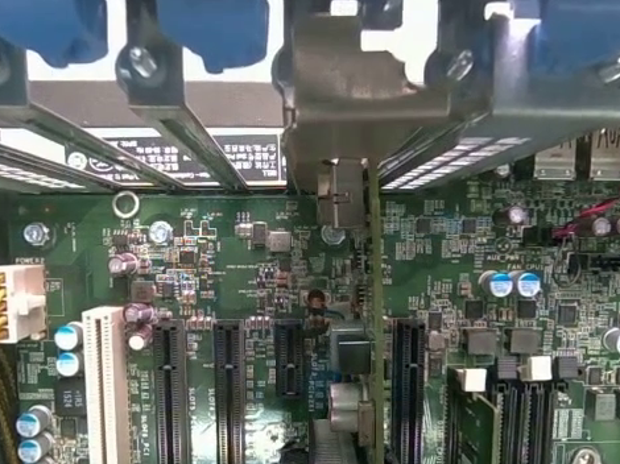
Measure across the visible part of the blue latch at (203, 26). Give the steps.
Actual span ≈ 1.2 cm
Edge pixels: (161, 26), (268, 26)
Span in pixels = 268 − 161 = 107 px
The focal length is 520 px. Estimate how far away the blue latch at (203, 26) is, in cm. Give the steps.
Depth = focal length × actual span ÷ span in pixels = 520 × 1.2 ÷ 107 = 5.8 cm
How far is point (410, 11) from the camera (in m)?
0.066
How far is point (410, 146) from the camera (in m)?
0.093
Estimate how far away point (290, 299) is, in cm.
17.9
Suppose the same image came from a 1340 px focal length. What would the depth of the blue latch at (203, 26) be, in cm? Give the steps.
Depth = focal length × actual span ÷ span in pixels = 1340 × 1.2 ÷ 107 = 15.0 cm
